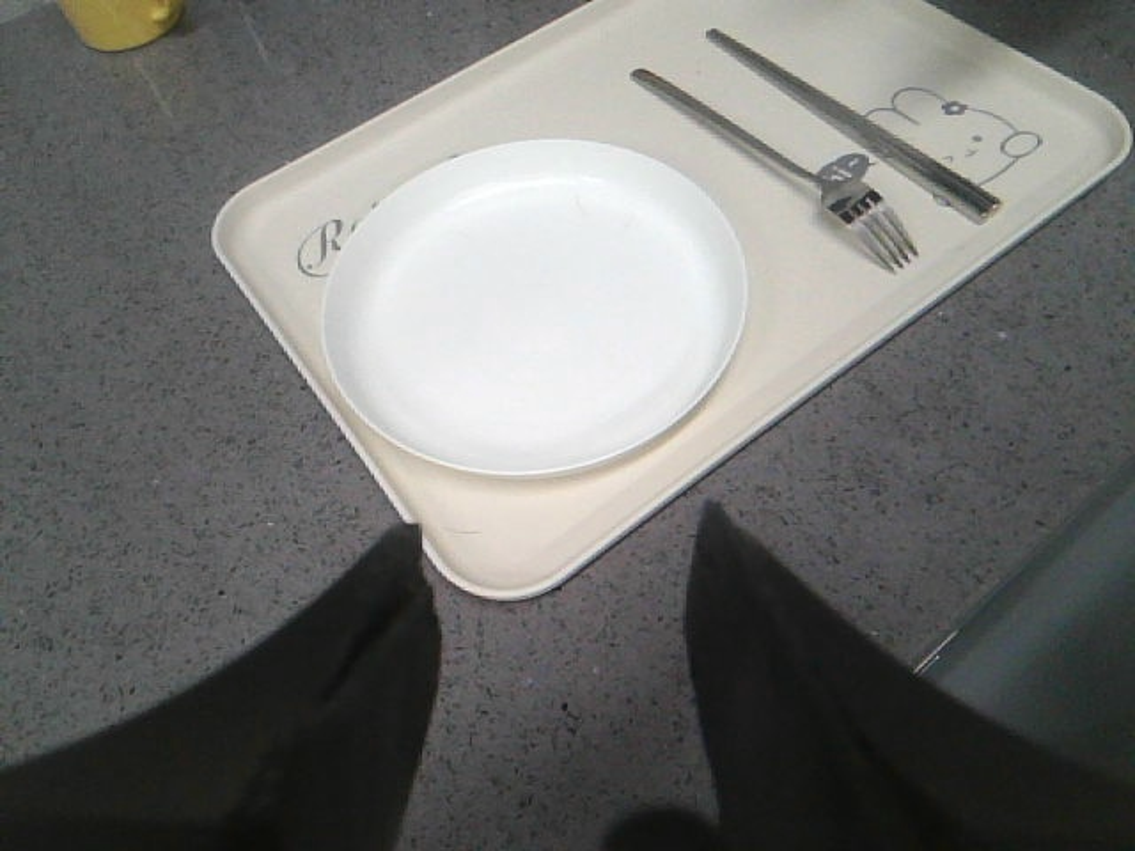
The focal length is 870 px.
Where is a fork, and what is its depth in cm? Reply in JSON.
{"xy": [848, 199], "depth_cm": 38.7}
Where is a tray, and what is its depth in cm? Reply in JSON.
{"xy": [1025, 132], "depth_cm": 42.0}
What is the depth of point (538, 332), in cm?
38.0
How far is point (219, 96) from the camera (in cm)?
50.4
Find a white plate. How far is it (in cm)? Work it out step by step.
Location: (534, 305)
Edge pixels: (325, 308), (745, 308)
Span in pixels = 745 − 325 = 420 px
Physical span ≈ 18.2 cm
Depth = focal length × physical span / span in pixels = 870 × 18.2 / 420 = 37.7 cm
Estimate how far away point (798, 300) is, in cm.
37.9
